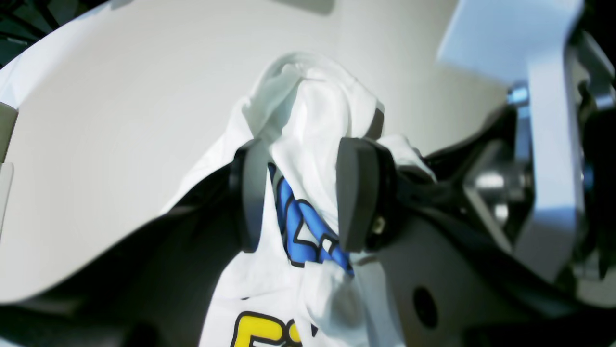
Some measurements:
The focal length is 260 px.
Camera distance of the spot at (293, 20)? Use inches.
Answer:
9.7
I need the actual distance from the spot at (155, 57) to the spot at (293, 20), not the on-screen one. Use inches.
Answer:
6.7
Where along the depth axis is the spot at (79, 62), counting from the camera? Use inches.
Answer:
13.8
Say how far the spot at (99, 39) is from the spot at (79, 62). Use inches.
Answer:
1.7
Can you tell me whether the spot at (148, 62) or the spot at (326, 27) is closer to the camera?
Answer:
spot at (326, 27)
